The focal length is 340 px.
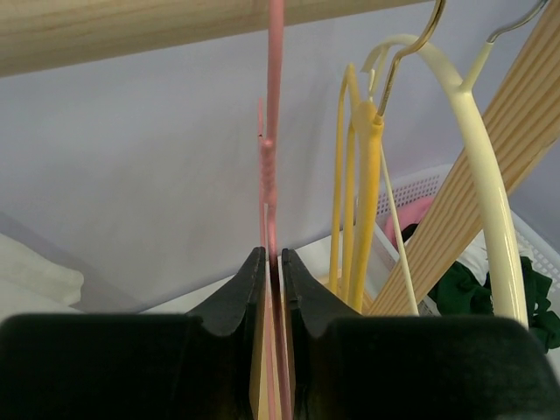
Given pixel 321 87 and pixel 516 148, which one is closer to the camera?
pixel 516 148

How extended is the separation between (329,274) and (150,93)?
423mm

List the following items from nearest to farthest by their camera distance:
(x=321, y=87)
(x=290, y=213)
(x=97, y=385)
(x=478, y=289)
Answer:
1. (x=97, y=385)
2. (x=321, y=87)
3. (x=478, y=289)
4. (x=290, y=213)

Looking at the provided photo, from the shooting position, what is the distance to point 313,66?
1.294 ft

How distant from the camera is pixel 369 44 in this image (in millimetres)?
409

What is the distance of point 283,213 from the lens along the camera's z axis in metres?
0.589

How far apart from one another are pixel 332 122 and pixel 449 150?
1.150ft

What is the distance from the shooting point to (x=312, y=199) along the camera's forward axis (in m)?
0.600

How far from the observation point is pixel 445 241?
32.1cm

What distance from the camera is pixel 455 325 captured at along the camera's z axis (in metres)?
0.034

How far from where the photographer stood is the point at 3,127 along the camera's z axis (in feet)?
0.968

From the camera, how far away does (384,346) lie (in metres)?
0.036

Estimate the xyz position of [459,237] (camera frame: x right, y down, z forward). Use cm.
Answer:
(16.0, 2.2, 30.4)

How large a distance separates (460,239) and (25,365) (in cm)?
32.8

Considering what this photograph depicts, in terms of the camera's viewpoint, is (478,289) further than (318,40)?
Yes

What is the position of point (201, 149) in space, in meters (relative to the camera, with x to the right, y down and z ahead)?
(-0.096, -0.077, 0.410)

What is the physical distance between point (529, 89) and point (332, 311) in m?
0.219
